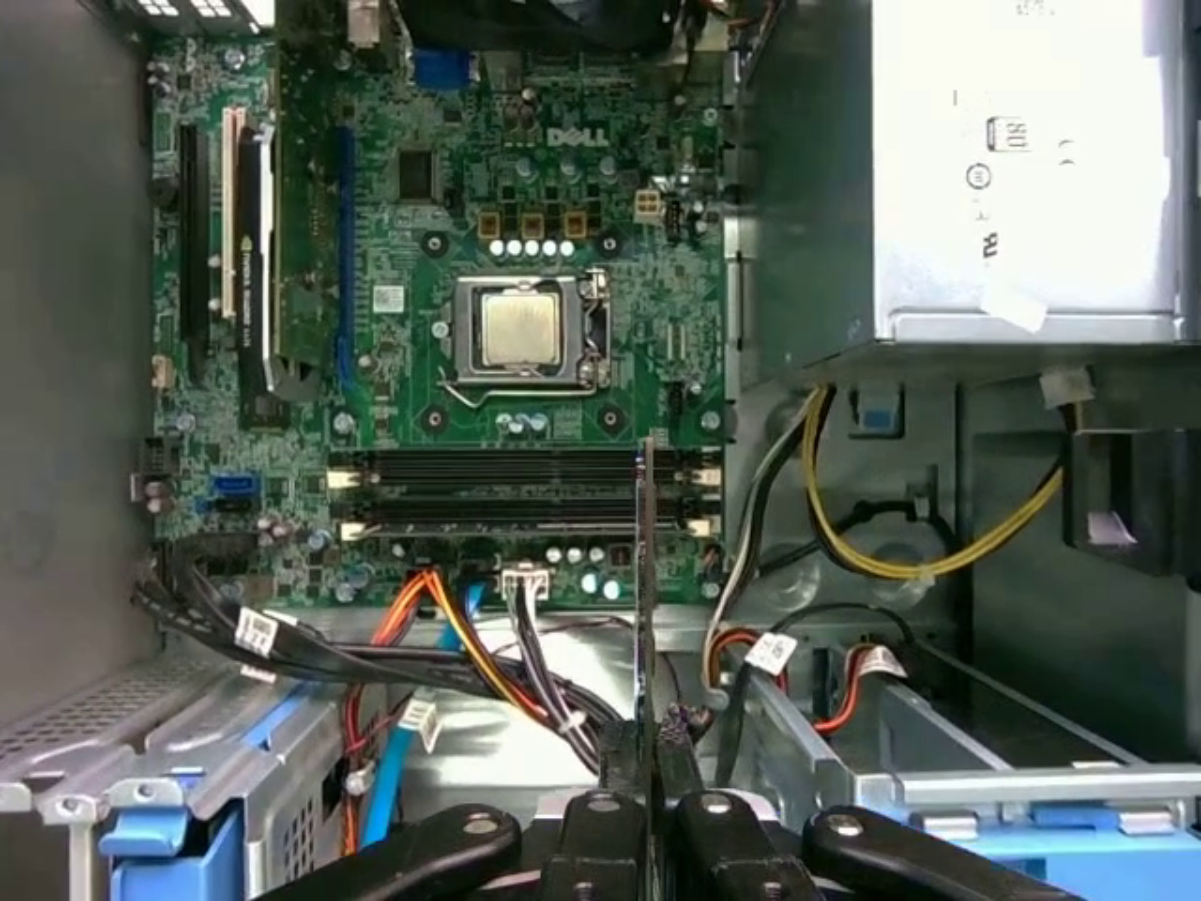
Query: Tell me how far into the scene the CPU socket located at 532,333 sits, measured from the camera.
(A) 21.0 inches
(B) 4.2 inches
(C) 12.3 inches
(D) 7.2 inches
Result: C
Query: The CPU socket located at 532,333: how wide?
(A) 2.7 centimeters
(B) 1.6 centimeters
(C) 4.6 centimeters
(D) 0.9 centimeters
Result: C
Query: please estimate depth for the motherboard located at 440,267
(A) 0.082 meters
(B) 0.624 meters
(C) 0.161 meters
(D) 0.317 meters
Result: D
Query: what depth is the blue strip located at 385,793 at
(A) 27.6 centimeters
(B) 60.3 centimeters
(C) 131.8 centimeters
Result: A
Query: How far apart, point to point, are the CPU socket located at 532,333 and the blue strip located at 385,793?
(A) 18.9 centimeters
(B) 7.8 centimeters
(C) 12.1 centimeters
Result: A
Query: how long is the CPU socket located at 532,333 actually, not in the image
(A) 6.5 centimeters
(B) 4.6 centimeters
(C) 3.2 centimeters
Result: A
